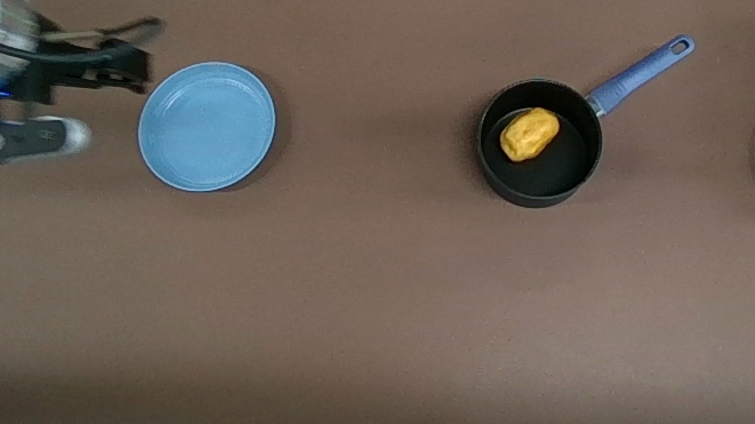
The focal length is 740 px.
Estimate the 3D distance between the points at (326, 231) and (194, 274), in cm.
19.0
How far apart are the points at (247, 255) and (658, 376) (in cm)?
58.8
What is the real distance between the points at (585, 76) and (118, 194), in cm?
71.1
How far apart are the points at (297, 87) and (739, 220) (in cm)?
67.7
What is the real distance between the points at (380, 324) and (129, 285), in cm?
35.4
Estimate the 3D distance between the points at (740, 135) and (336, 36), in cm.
63.0
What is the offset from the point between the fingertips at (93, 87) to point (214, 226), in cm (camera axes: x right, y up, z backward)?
1.2, -18.0, -33.2
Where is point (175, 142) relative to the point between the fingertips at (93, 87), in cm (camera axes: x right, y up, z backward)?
-5.7, -6.0, -36.9
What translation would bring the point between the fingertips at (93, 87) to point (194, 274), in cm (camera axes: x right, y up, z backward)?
-0.8, -24.4, -31.1
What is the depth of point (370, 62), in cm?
114.4
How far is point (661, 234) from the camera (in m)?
1.057
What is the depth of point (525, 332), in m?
1.015
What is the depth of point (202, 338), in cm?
101.0
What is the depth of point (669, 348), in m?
1.008
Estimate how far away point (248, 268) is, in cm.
104.0
